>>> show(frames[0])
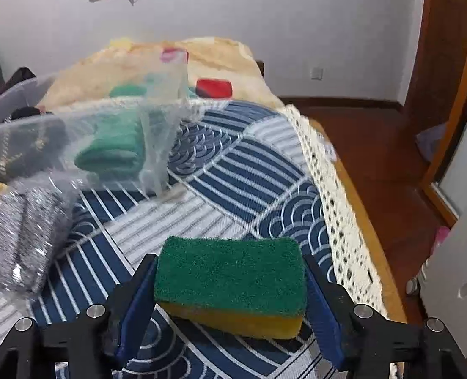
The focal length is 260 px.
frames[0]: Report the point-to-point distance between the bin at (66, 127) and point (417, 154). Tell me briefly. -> Around 68.9 in.
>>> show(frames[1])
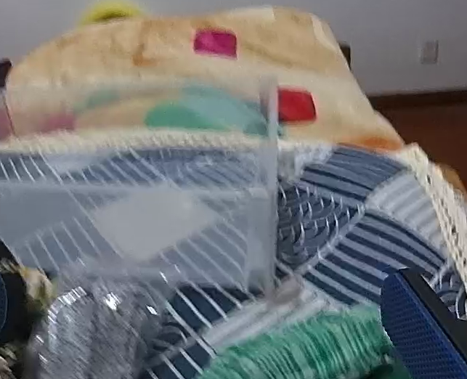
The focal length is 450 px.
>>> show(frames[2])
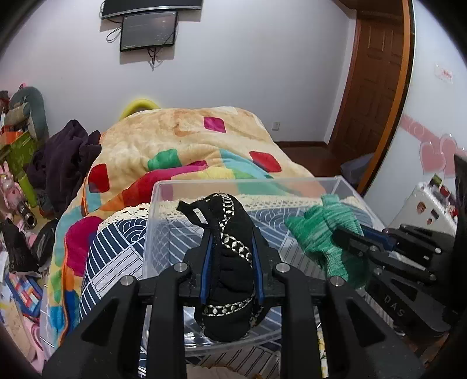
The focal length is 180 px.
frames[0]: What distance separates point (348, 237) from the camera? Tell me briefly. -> 6.4 in from the camera.
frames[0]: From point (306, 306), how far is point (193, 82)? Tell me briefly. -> Roughly 22.5 in in a straight line.
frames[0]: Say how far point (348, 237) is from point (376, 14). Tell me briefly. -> About 76.8 in, straight-line.
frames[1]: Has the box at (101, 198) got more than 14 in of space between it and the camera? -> No.
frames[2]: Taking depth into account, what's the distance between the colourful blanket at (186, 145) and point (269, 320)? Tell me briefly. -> That's roughly 18.0 in.
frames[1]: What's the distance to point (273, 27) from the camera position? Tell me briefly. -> 34.2 in, roughly.
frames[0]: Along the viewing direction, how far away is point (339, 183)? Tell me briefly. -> I'd estimate 8.3 in.
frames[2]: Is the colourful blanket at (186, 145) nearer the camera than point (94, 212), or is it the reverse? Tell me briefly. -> That would be point (94, 212).
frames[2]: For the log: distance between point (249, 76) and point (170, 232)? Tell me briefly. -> Approximately 58.6 in.
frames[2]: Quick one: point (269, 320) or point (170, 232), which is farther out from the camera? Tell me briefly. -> Point (170, 232) is the farther one.
